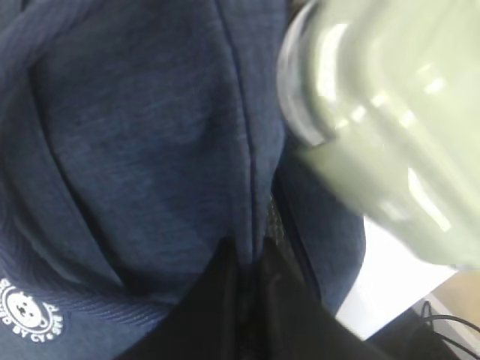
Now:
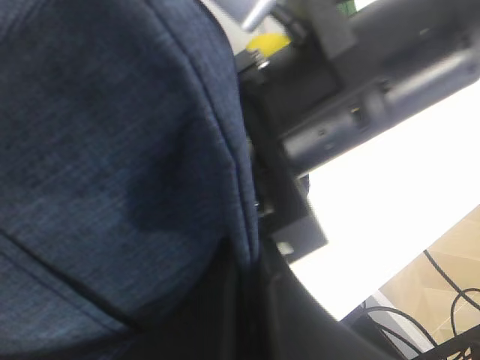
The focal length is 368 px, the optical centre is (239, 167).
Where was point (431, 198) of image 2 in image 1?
out of view
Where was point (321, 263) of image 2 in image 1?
[376, 256]
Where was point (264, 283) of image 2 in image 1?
on the gripper
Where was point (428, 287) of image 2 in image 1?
out of view
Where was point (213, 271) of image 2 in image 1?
on the gripper
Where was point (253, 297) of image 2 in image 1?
on the gripper
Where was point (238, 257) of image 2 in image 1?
on the gripper
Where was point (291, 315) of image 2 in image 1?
on the gripper
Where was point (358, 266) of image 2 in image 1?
[414, 260]
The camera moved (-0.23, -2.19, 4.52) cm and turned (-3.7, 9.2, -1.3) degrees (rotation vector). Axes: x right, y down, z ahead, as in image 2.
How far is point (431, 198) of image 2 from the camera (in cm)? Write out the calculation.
In image 1: out of view, so can't triangulate
Depth ≈ 36.9 cm
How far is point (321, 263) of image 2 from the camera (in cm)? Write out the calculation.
In image 1: (376, 256)
Lens distortion: small
Corrected for the turn = (376, 256) rotated by (3.7, -9.2, 1.3) degrees = (309, 230)
Parallax in y = 230 - 263 = -33 px
Pixels from centre = 230 - 167 = 63 px
Depth = (focal length * move down - pixels from centre * move ahead) / parallax = (368 * (-2.19) - 63 * 4.52) / (-33) = (-805.92 - 284.76) / (-33) = -1090.68 / (-33) = 33.1 cm
